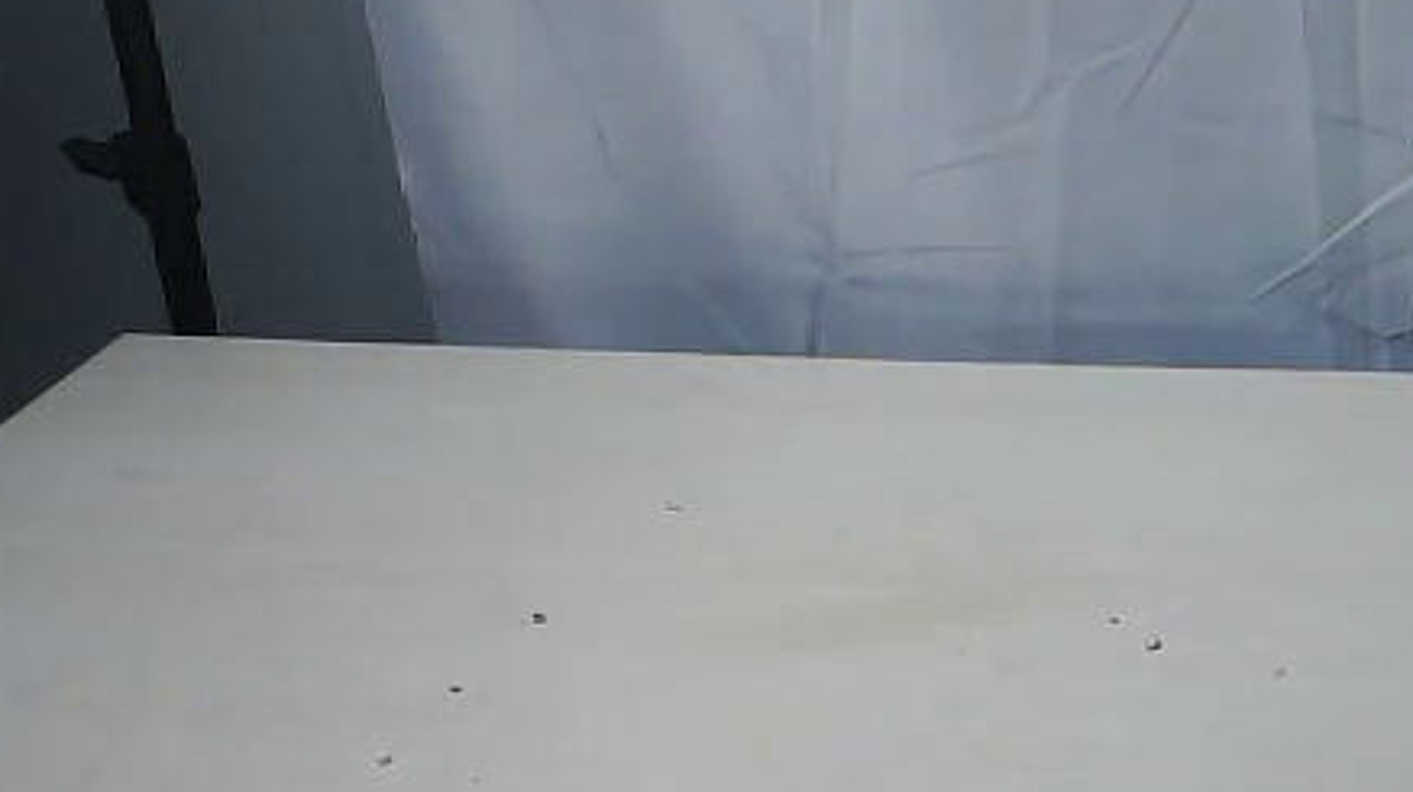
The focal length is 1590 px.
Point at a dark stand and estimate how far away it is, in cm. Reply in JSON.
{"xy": [147, 143], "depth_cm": 70.8}
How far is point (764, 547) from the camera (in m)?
0.552
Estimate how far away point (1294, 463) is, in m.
0.597
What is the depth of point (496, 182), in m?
0.720
